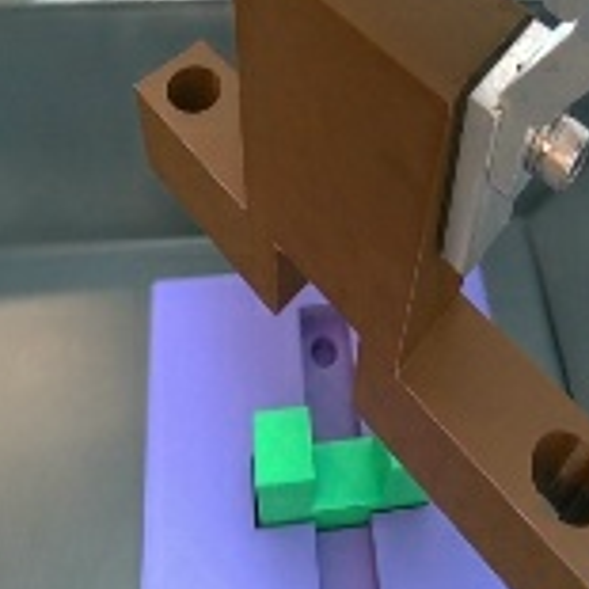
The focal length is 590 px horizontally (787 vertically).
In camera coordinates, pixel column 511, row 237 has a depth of 49.5 cm.
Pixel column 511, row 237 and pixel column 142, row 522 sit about 33.5 cm from each other.
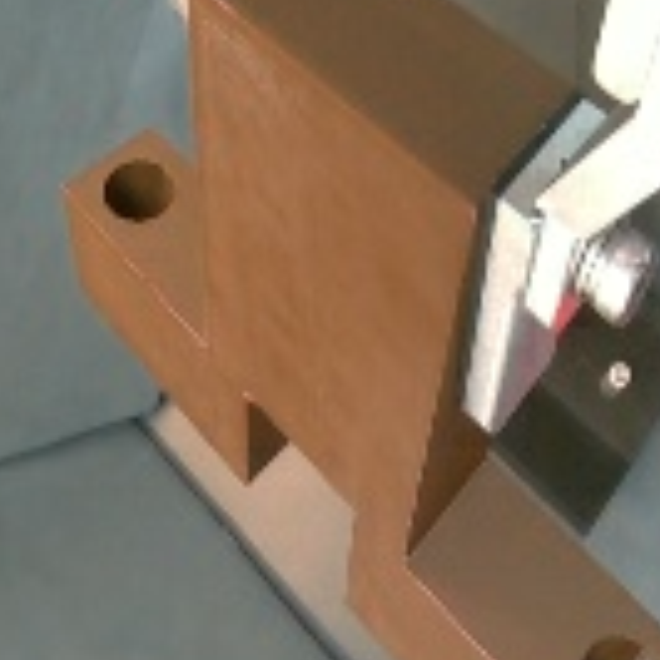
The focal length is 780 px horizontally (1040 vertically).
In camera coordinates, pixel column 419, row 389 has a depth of 12.6 cm.
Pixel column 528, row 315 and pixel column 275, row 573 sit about 39.8 cm from each other.
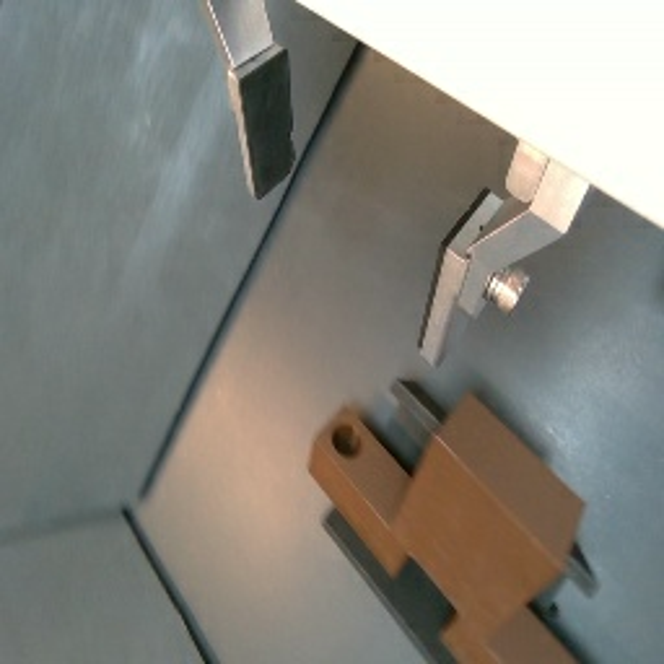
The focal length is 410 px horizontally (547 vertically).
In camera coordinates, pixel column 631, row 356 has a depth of 22.5 cm.
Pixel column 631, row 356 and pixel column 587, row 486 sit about 6.0 cm from each other.
